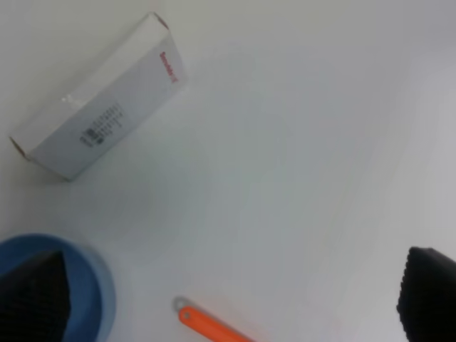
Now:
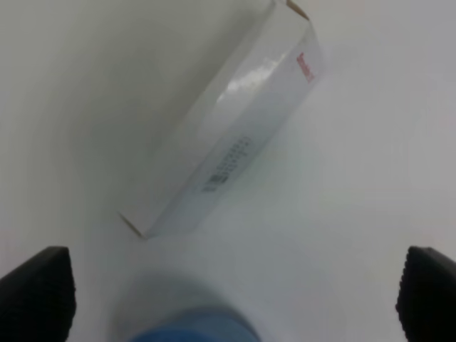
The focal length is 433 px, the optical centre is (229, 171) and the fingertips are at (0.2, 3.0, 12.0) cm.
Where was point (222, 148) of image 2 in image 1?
[98, 107]
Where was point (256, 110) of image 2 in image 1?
[127, 84]
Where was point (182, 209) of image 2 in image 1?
[63, 148]
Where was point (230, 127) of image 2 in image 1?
[107, 88]
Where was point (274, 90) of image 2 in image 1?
[142, 74]
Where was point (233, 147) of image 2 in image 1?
[108, 110]
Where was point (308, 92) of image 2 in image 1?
[172, 92]
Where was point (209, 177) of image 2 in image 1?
[86, 128]
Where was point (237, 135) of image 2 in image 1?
[111, 99]
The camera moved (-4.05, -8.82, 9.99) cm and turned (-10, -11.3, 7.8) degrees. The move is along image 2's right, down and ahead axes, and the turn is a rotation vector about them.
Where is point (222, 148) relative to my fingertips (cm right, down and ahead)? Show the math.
Same point in image 1: (98, 107)
Lens distortion: small
With the camera's turn undone = (98, 107) rotated by (10, 11.3, -7.8) degrees = (171, 44)
Shift in y = 44 - 148 = -104 px
Pixels from centre = 44 - 171 = -127 px
Depth = (focal length · move down - pixels from centre · move ahead) / shift = (433 · (-8.82) - (-127) · 9.99) / (-104) = (-3819.06 - (-1268.73)) / (-104) = -2550.33 / (-104) = 24.5 cm
Right of the camera = (x - centre x) · depth / focal length = (222 - 229) · 24.5 / 433 = -0.4 cm
Down from the camera = (y - centre y) · depth / focal length = (148 - 171) · 24.5 / 433 = -1.3 cm
From the fingertips = (right, down, depth) - fingertips = (-0.4, -1.3, 24.5) - (0.2, 3.0, 12.0) = (-0.6, -4.3, 12.5) cm
Is that point where the fingertips would close? no
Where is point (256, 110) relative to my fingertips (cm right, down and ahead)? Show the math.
Same point in image 1: (127, 84)
Lens distortion: small
With the camera's turn undone = (127, 84) rotated by (10, 11.3, -7.8) degrees = (195, 15)
Shift in y = 15 - 110 = -95 px
Pixels from centre = 15 - 171 = -156 px
Depth = (focal length · move down - pixels from centre · move ahead) / shift = (433 · (-8.82) - (-156) · 9.99) / (-95) = (-3819.06 - (-1558.44)) / (-95) = -2260.62 / (-95) = 23.8 cm
Right of the camera = (x - centre x) · depth / focal length = (256 - 229) · 23.8 / 433 = 1.5 cm
Down from the camera = (y - centre y) · depth / focal length = (110 - 171) · 23.8 / 433 = -3.4 cm
From the fingertips = (right, down, depth) - fingertips = (1.5, -3.4, 23.8) - (0.2, 3.0, 12.0) = (1.3, -6.4, 11.8) cm
Is that point where the fingertips would close? no
